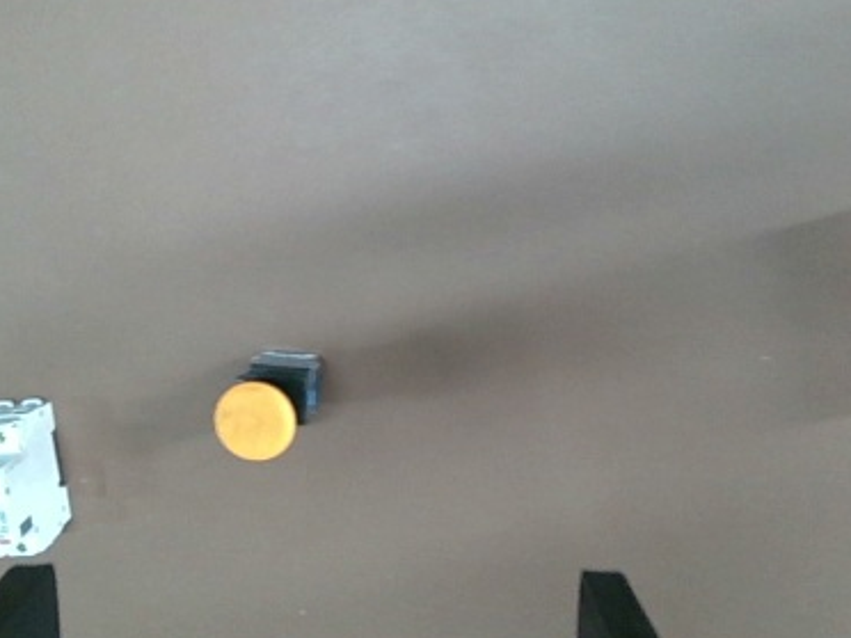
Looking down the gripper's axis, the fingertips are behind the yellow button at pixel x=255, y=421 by 26.0 cm.
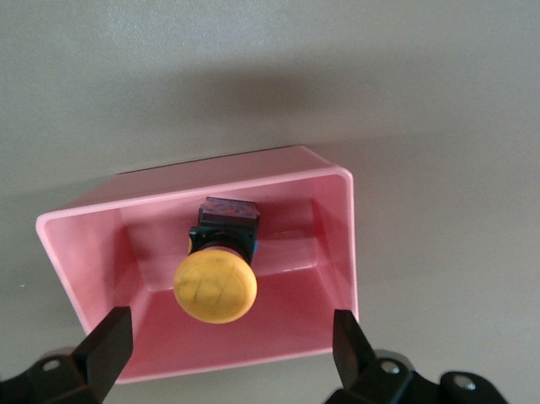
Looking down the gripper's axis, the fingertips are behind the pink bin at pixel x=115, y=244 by 5.4 cm.
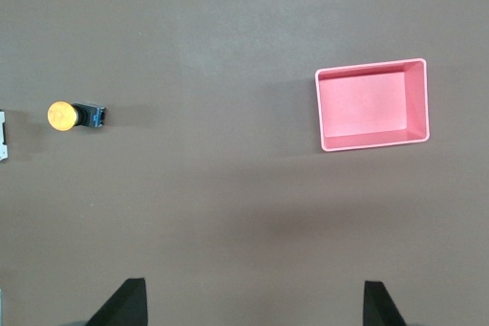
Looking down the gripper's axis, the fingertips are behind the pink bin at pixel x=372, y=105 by 40.1 cm.
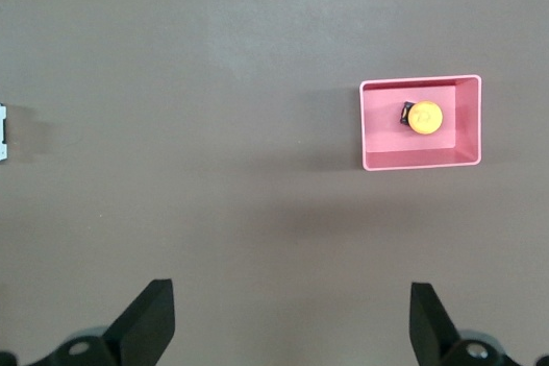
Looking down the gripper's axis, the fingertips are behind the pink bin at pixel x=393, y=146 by 39.6 cm.
